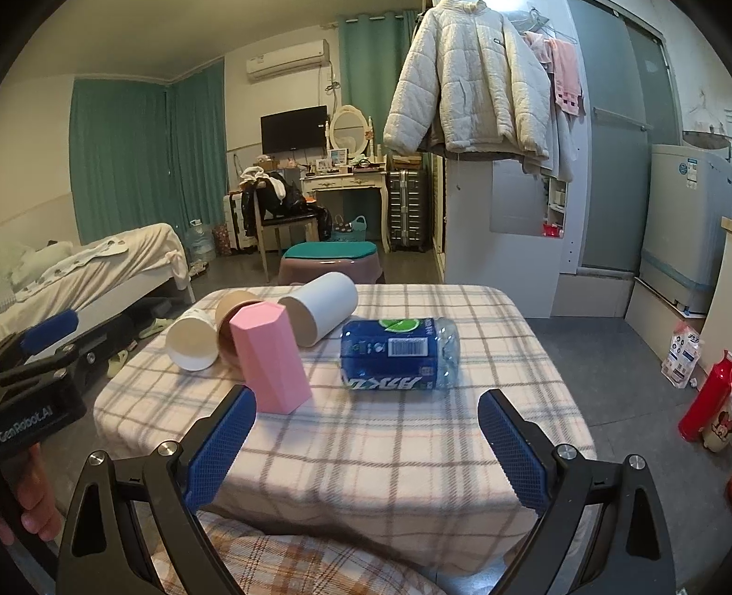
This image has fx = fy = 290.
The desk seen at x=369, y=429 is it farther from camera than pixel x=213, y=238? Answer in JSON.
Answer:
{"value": false}
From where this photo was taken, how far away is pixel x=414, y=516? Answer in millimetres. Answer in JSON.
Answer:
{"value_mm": 168}
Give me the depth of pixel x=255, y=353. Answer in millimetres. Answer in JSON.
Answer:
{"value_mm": 232}
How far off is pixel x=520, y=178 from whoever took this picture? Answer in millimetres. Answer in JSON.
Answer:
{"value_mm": 1428}
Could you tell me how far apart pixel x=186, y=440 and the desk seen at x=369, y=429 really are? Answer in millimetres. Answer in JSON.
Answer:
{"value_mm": 193}
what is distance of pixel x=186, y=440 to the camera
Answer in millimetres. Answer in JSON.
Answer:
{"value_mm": 68}
